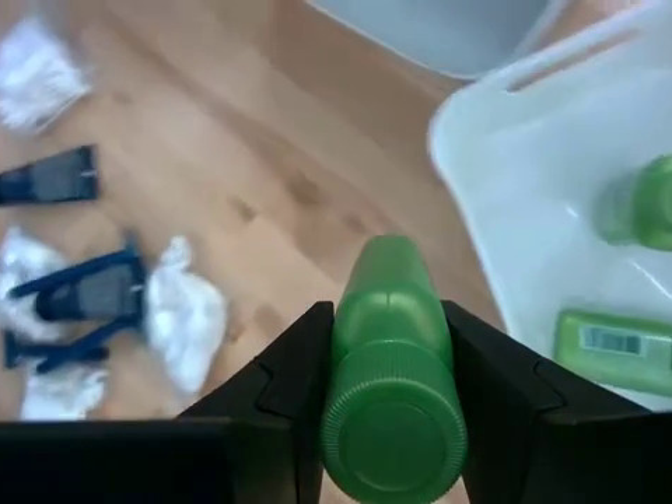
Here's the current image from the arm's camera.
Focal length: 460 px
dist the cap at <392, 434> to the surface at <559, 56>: 0.18 m
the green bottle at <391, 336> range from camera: 0.08 m
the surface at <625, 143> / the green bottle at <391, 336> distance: 0.23 m
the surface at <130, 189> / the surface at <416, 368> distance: 0.35 m
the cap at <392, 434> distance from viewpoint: 0.07 m
